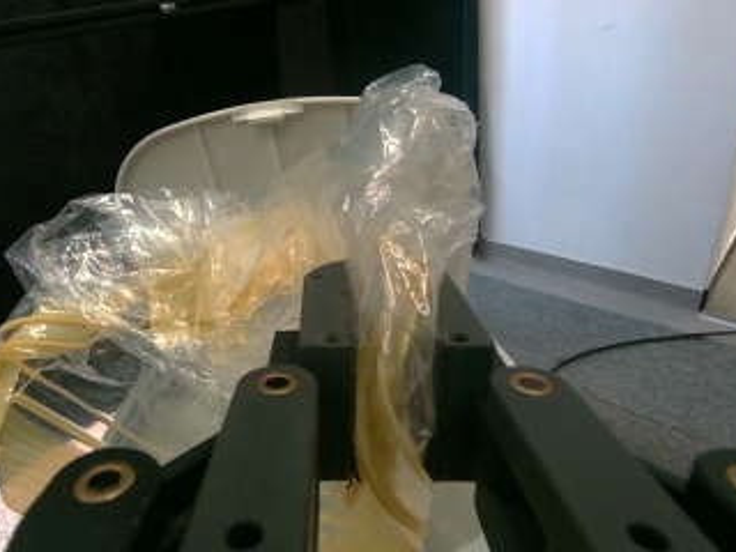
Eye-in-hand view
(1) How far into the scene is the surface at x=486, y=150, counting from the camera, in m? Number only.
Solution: 1.780
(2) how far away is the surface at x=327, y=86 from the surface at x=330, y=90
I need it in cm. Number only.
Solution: 1.5
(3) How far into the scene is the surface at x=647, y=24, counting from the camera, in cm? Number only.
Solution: 134.4
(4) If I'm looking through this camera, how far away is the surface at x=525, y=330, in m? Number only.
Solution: 1.612
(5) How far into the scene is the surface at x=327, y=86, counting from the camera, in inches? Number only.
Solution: 54.2
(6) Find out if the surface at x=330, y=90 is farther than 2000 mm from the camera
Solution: no
